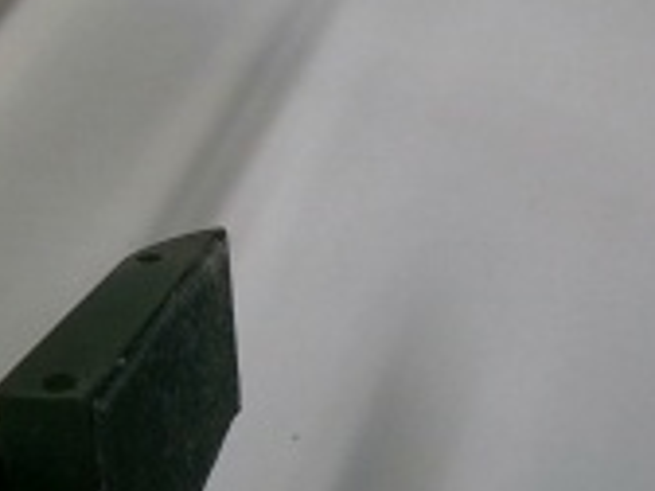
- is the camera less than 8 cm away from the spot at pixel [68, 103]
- No
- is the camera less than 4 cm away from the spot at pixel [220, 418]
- No
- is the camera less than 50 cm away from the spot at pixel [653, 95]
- Yes
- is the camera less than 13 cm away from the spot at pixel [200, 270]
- Yes
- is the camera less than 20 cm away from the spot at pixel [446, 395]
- Yes
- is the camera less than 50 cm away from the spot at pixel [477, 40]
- Yes
